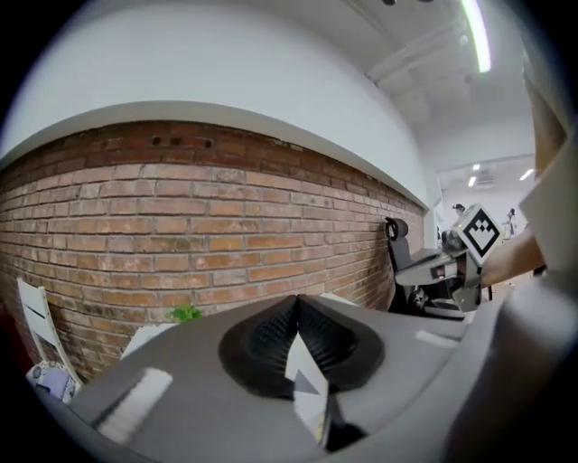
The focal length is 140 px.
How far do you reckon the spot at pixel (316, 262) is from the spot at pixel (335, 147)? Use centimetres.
roughly 52.1 centimetres
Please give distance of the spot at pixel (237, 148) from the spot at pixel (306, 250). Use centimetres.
It comes to 49.7 centimetres.
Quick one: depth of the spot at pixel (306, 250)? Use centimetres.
Somewhere near 57.6 centimetres.
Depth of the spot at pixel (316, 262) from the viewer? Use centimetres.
Depth: 59.9 centimetres.
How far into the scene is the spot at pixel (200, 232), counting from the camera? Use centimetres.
Somewhere near 38.8 centimetres.
